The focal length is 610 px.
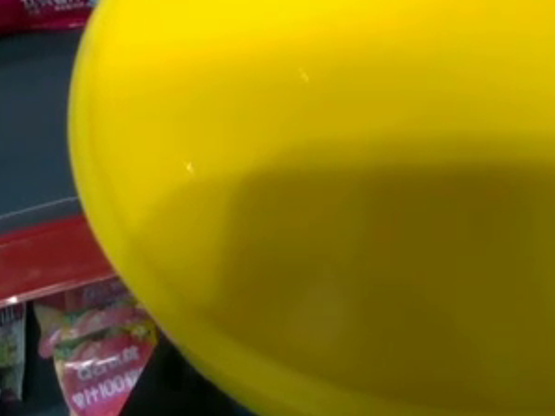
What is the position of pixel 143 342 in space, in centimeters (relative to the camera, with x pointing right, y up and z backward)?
(-14.4, -14.9, -68.4)

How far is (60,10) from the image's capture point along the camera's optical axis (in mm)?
427

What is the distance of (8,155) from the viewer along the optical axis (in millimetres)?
354

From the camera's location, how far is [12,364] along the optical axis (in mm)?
724

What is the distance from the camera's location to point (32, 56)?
41.8 centimetres

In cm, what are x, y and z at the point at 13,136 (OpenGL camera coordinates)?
(-14.9, 4.1, -36.5)

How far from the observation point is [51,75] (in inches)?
15.80

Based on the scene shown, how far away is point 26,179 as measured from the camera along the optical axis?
0.34 metres

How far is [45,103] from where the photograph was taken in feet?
1.26

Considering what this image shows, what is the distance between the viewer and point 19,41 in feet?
1.42

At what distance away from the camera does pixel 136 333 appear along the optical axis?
0.69 meters
